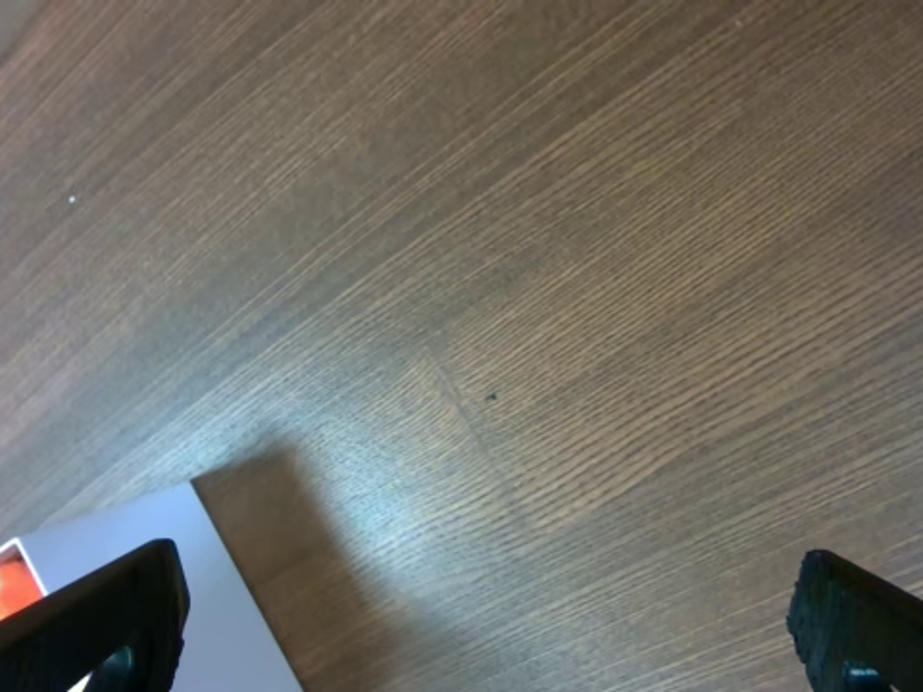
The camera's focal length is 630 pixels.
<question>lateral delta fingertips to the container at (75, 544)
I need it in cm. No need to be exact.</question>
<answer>18 centimeters to the left</answer>
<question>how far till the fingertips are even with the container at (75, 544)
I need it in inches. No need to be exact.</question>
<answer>5 inches</answer>
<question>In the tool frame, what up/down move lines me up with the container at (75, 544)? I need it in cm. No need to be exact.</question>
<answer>11 centimeters down</answer>
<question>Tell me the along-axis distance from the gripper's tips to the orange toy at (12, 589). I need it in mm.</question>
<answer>126 millimeters</answer>
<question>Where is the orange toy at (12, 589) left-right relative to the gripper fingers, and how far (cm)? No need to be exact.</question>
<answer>21 centimeters to the left</answer>
